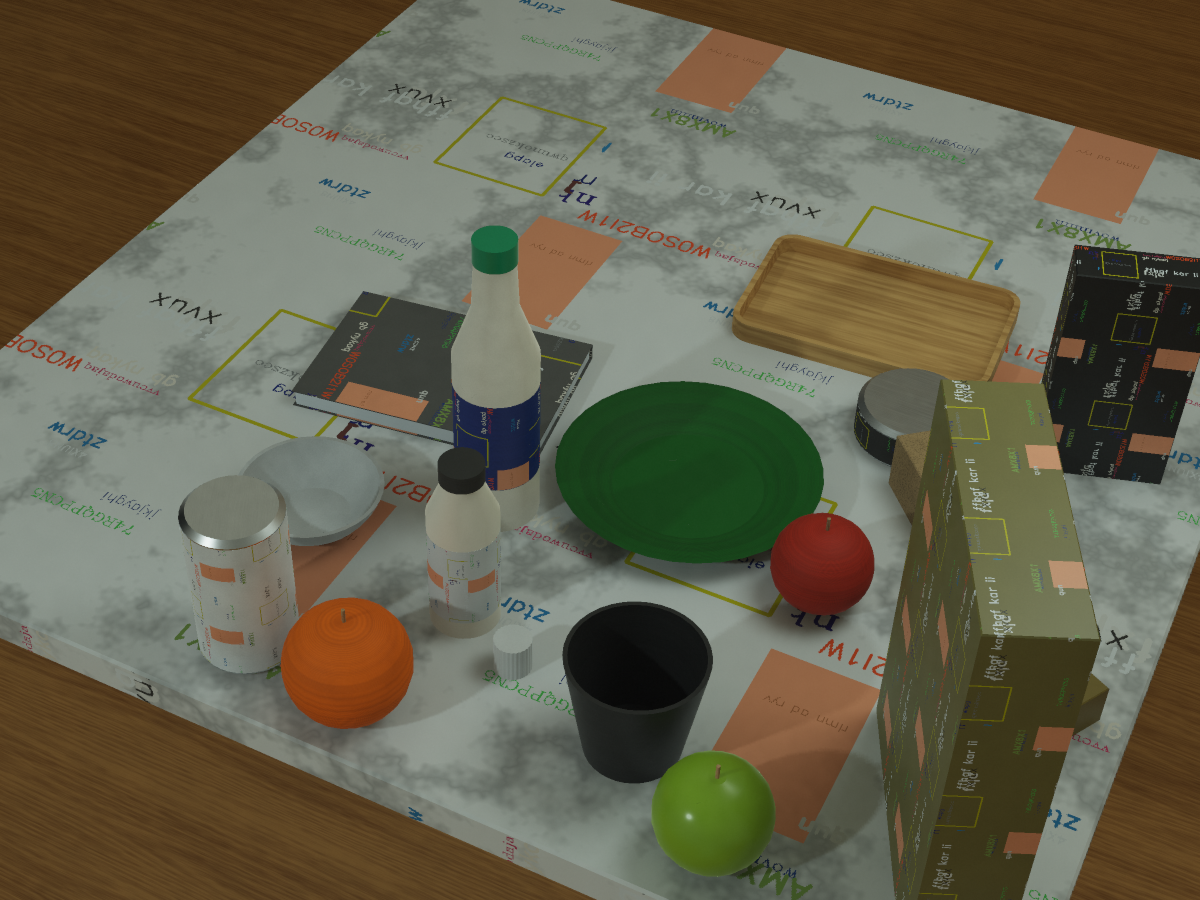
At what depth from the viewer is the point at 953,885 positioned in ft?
3.366

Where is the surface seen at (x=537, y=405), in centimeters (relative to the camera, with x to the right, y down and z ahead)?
(-4.2, -3.0, 127.9)

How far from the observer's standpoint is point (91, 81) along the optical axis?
313.5 cm

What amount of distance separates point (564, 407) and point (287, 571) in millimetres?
314

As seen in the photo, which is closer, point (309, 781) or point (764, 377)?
point (764, 377)

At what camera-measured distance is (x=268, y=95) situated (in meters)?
3.119

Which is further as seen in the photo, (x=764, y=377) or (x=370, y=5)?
(x=370, y=5)

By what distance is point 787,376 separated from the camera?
146.9 cm

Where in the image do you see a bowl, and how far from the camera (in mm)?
[320,485], 1355 mm

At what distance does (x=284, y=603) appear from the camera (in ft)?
3.945

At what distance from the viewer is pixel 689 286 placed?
1552mm

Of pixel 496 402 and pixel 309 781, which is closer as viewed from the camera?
pixel 496 402

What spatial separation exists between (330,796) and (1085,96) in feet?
6.110

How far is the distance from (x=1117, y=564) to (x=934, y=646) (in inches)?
14.17

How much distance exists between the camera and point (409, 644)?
1183 mm

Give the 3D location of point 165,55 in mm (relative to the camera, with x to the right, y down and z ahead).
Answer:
(-736, -669, 3204)

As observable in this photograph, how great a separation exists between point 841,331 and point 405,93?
1.673ft

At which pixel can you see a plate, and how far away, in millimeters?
(688, 471), 1379 millimeters

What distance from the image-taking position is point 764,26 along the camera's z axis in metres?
3.336
